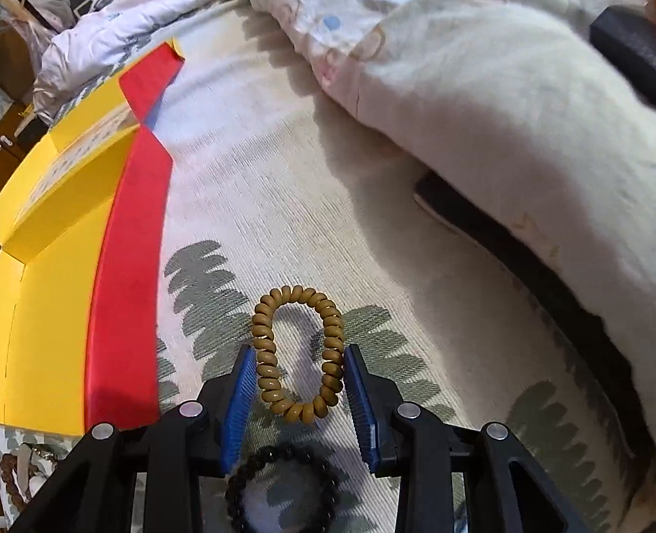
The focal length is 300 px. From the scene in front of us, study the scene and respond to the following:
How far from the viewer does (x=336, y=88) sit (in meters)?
0.20

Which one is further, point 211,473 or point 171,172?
point 171,172

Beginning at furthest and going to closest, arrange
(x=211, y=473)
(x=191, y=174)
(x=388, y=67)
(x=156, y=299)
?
1. (x=191, y=174)
2. (x=156, y=299)
3. (x=388, y=67)
4. (x=211, y=473)

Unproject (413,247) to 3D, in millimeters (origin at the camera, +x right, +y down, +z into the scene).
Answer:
(52, -12, 179)

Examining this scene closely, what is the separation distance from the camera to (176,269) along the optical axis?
0.19m

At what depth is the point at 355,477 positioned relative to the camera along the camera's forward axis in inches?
4.88

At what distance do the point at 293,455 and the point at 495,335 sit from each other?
4.97 inches

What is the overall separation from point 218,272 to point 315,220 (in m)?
0.07

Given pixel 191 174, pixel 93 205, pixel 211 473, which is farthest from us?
pixel 93 205

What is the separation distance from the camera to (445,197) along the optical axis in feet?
0.61

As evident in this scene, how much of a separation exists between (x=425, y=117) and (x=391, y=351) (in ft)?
0.41

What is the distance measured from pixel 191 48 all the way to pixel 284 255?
46.6 centimetres

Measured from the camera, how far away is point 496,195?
0.411 feet

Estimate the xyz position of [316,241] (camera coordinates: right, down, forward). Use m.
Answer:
(-0.007, -0.016, 0.187)

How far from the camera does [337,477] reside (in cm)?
12.5

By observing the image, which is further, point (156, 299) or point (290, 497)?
point (156, 299)

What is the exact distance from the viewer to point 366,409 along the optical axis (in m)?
0.08

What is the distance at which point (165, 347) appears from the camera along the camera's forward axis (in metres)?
0.17

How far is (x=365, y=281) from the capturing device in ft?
0.56

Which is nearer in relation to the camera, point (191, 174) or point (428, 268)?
point (428, 268)

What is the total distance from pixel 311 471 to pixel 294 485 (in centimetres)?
1.2

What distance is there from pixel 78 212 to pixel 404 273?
348 millimetres

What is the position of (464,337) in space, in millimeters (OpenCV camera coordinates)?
(75, 38, 151)
